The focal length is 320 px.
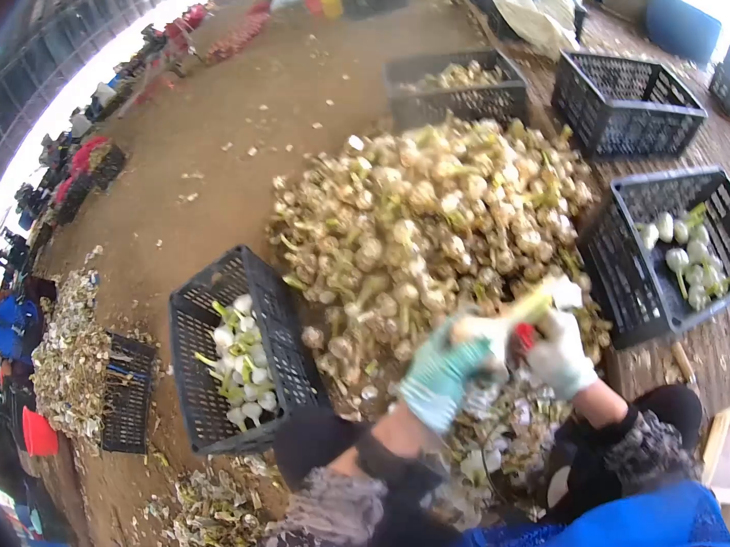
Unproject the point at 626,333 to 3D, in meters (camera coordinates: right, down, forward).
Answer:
(0.523, 0.125, 0.471)

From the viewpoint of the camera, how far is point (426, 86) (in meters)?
0.907

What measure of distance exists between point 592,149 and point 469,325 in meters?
0.758

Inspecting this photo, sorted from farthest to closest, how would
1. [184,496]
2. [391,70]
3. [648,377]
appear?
[391,70] → [184,496] → [648,377]

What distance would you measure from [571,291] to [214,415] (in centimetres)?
78.1

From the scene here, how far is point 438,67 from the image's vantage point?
1027mm

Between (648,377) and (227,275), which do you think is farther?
(227,275)

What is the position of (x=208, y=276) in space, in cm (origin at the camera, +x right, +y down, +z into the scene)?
(-41.3, 0.7, 75.5)

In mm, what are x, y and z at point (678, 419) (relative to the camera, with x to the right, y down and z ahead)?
(384, 190, 214)

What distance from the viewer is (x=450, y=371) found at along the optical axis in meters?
0.269

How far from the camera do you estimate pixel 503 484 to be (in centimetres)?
53.1

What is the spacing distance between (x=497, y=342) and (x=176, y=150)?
1.954 metres

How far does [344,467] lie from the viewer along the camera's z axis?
278 mm

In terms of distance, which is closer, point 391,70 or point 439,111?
point 439,111

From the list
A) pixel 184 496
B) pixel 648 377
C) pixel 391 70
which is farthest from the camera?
pixel 391 70

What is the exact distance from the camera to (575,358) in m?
0.267

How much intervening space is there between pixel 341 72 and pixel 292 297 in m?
1.150

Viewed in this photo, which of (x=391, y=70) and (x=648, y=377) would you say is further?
(x=391, y=70)

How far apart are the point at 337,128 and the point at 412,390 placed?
45.31 inches

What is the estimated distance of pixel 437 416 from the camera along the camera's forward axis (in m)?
0.282

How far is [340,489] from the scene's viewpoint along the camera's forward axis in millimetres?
259

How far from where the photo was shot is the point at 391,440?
0.915ft

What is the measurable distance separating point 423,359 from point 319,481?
0.172 m
